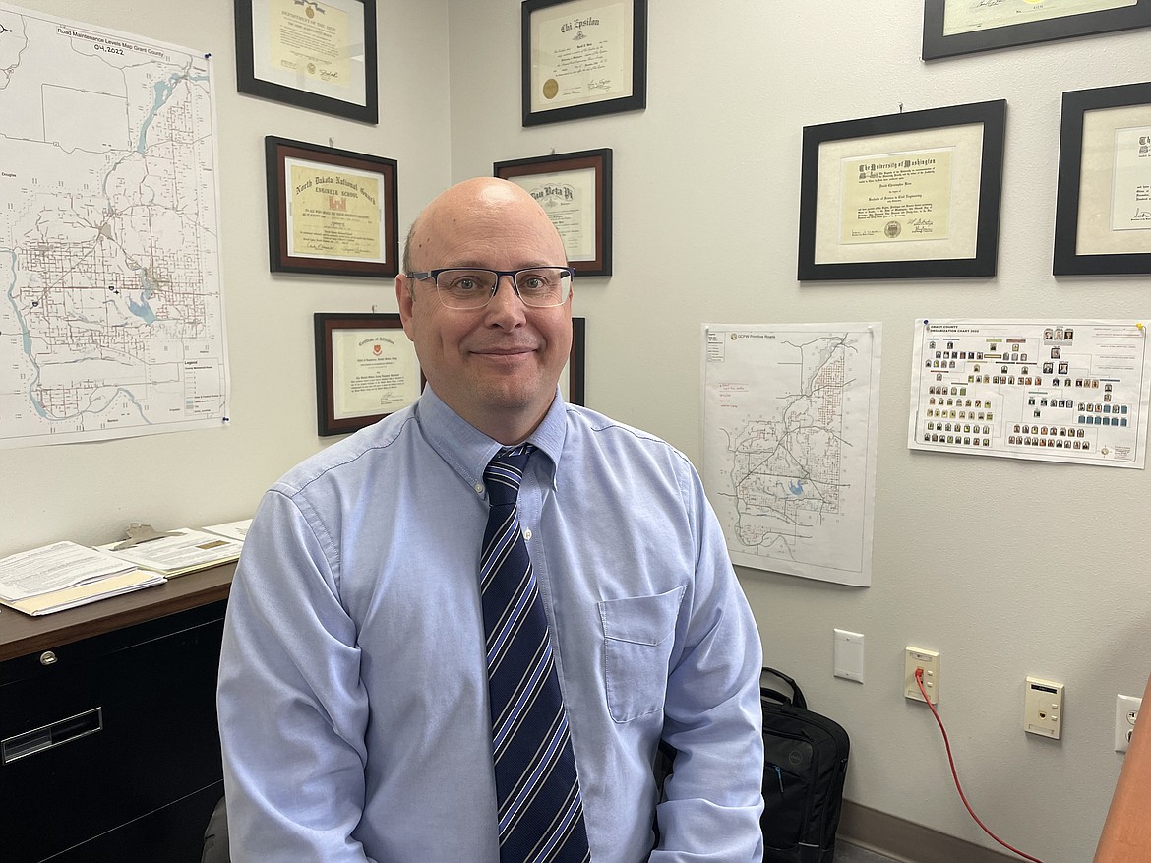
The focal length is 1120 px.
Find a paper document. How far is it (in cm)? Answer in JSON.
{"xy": [180, 551], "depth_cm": 219.3}
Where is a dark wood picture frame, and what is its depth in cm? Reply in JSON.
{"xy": [897, 127], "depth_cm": 225.7}
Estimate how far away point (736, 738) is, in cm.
167.2
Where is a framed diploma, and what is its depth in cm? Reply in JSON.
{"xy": [902, 195], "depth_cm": 226.9}
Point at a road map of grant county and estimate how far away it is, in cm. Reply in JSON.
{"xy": [793, 446], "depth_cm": 243.9}
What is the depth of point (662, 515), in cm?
173.0
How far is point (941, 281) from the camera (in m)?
2.248
